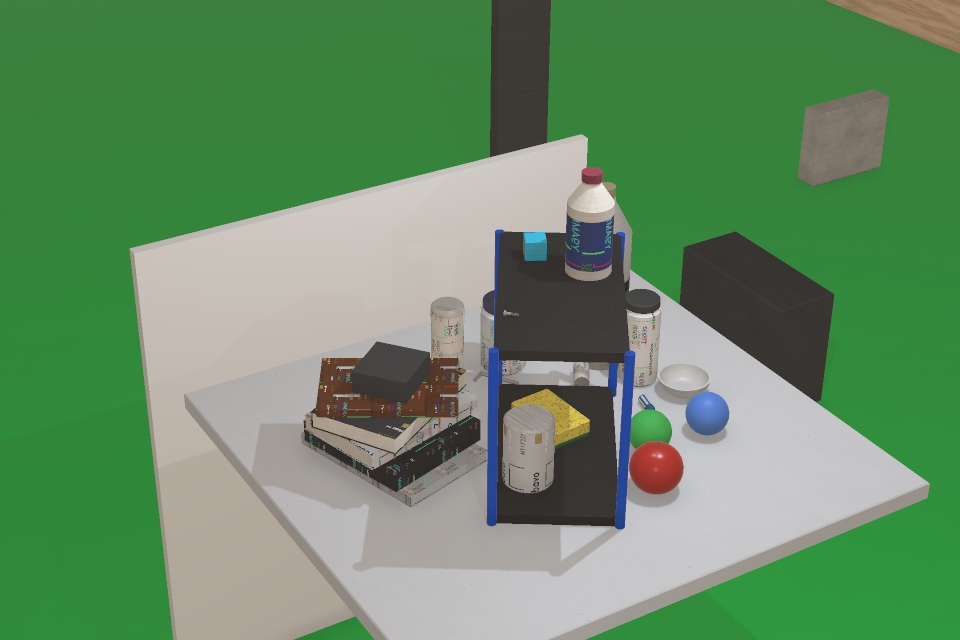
**Question:** Estimate depth: pixel 605,514. Give it in centimeters. Digits only.
**Answer:** 241

**Question:** Please tell me the depth of the can at 528,448 as seen from the camera. Give it in centimeters. Digits only.
**Answer:** 240

**Question:** Am I right that pixel 827,105 is closer to the camera than the ball at 707,413, or not? Reply YES or NO.
**Answer:** NO

**Question:** I want to know how far the battery at 581,374 is from the camera. Give it in centimeters. Digits only.
**Answer:** 271

**Question:** Please estimate how far the can at 528,448 lies from the ball at 707,413. Give it in centimeters. Digits only.
**Answer:** 32

**Question:** Give the depth of pixel 672,49 relative to the camera. Give it in centimeters. Digits only.
**Answer:** 590

